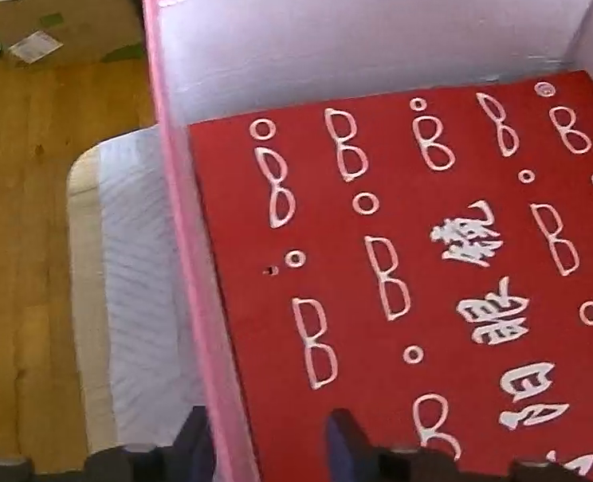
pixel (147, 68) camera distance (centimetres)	130.3
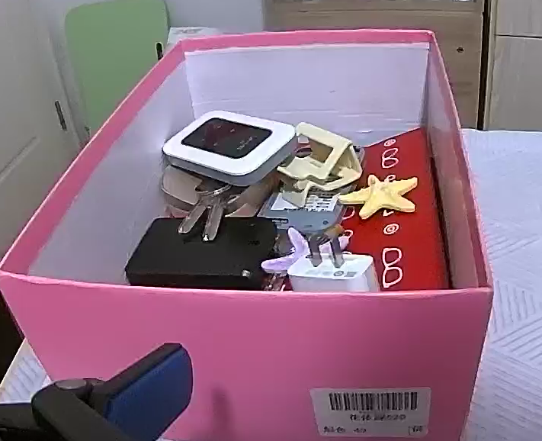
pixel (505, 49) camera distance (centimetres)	112.5
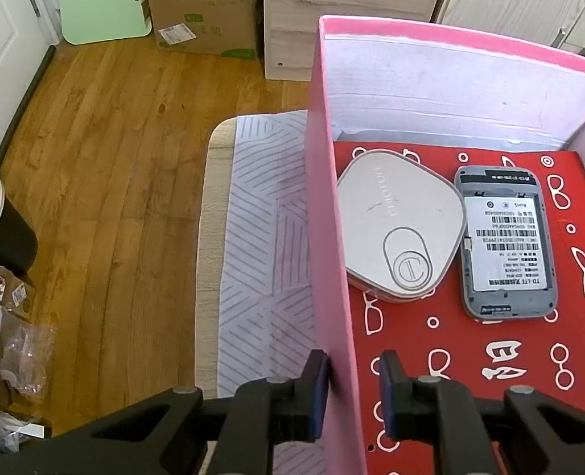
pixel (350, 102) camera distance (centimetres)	24.3
